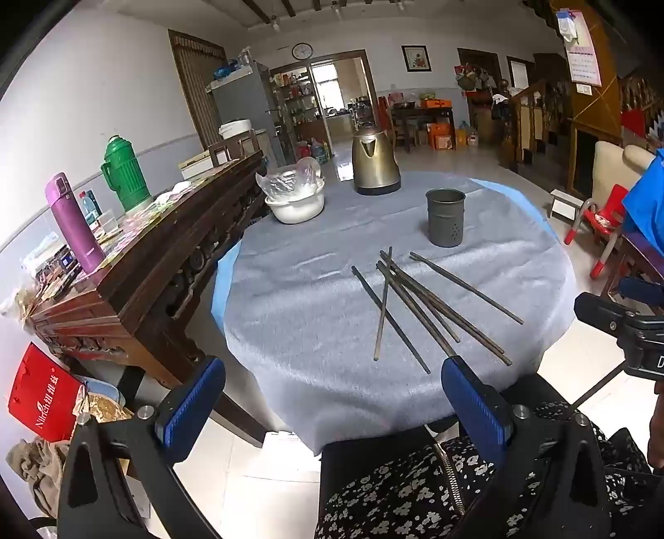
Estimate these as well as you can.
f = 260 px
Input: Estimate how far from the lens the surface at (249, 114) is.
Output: Depth: 236.0 cm.
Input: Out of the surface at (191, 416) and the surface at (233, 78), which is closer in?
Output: The surface at (191, 416) is closer to the camera.
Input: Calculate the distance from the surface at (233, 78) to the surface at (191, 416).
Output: Straight line: 330.9 cm.
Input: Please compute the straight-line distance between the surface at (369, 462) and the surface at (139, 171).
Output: roughly 107.5 cm
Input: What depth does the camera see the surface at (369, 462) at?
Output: 26.3 cm from the camera.
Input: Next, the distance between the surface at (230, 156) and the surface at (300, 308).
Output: Roughly 159.4 cm in a straight line.
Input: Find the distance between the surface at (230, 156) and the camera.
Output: It's 153.2 cm away.
